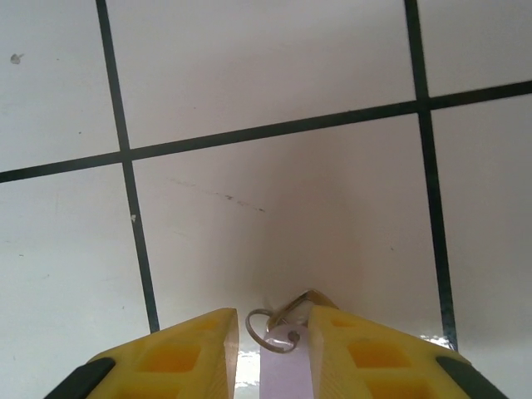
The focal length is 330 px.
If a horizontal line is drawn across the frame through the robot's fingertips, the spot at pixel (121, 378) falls below it.
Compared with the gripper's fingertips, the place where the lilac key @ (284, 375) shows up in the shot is lower.
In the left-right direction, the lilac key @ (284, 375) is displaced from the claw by 0.4cm right.
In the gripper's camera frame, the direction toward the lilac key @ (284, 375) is down.
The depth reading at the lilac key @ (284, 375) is 11.3cm.
